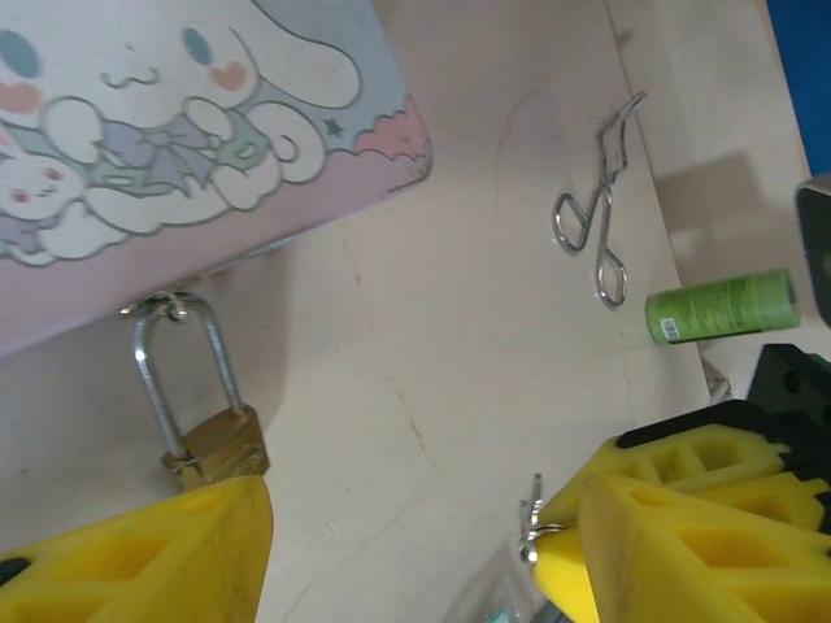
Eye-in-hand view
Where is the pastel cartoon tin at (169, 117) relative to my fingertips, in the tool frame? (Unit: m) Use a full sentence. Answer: Measured from the fingertips in the end effector's frame, the pastel cartoon tin at (169, 117) lies 0.053 metres to the left, 0.063 metres up and 0.042 metres forward.
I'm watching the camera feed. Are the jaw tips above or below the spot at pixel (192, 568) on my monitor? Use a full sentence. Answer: In the image, the jaw tips are above the spot at pixel (192, 568).
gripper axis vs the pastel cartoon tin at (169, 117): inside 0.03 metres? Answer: no
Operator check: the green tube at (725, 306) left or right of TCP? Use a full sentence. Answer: Aligning the TCP with the green tube at (725, 306) requires a shift to the right.
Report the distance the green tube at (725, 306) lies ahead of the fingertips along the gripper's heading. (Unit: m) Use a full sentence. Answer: Along where the gripper points, the separation between its tips and the green tube at (725, 306) is 0.309 metres.
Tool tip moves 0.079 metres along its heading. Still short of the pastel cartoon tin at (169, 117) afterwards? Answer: no
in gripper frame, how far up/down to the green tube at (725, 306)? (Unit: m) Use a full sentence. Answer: The up/down move of the end effector in its own frame that lines it up with the green tube at (725, 306) is 0.105 metres down.
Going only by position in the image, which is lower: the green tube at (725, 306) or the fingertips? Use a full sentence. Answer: The fingertips are lower in the image.
